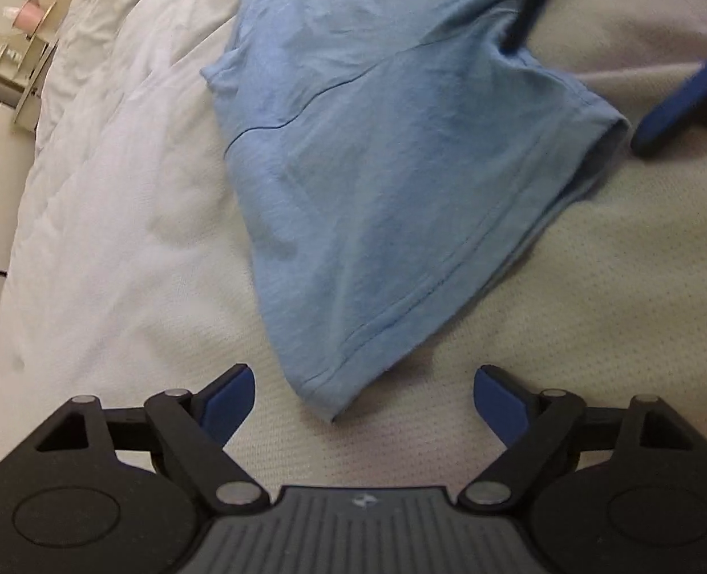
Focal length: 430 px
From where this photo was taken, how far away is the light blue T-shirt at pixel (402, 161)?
approx. 16.1 centimeters

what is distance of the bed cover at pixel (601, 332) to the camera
approx. 10.8 centimeters

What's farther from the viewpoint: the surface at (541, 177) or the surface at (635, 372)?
the surface at (541, 177)

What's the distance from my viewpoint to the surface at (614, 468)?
approx. 6.1 centimeters

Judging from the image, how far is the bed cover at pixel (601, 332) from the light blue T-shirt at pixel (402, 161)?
approx. 9.7 centimeters

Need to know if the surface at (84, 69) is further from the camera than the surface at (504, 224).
yes

